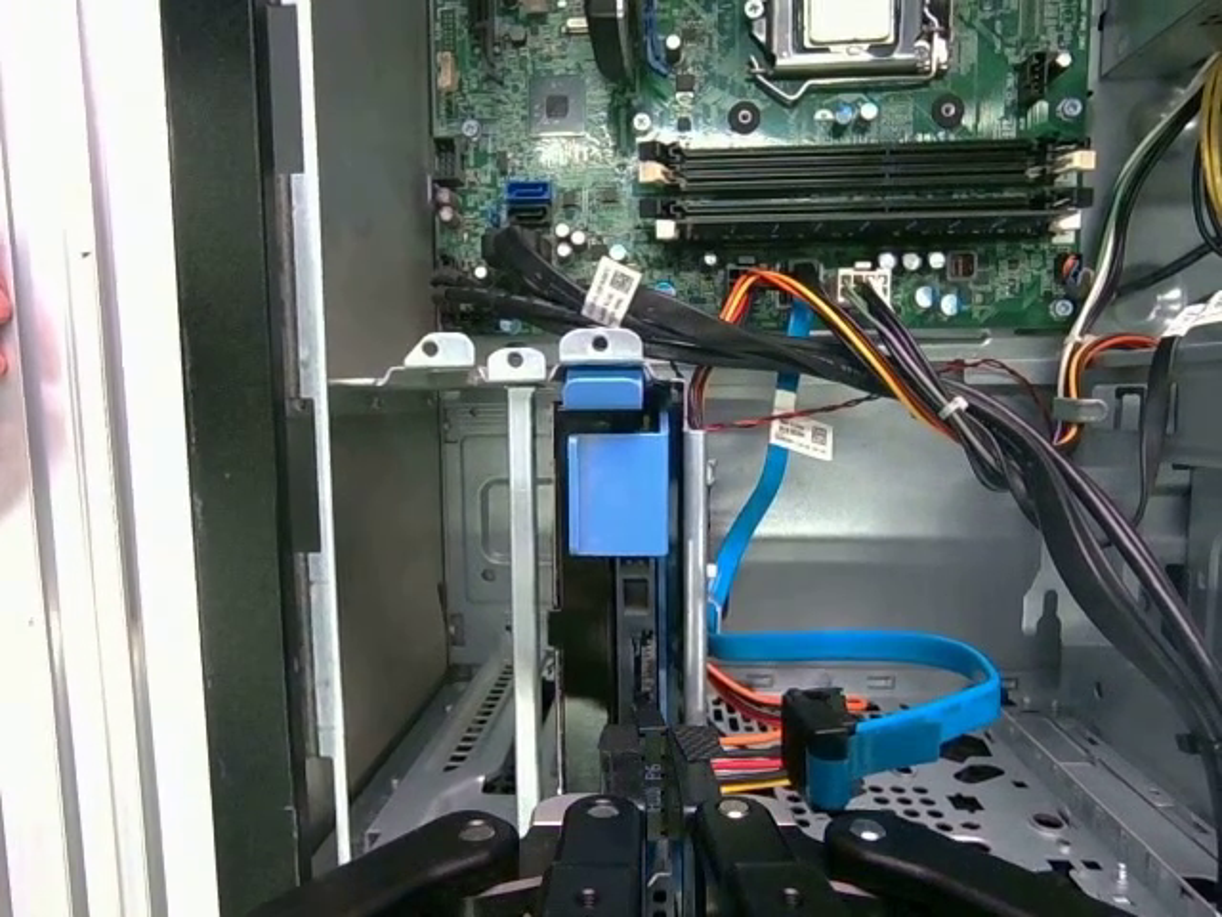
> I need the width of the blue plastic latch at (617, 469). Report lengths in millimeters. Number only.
21
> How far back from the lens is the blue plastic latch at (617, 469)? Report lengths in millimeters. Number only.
161
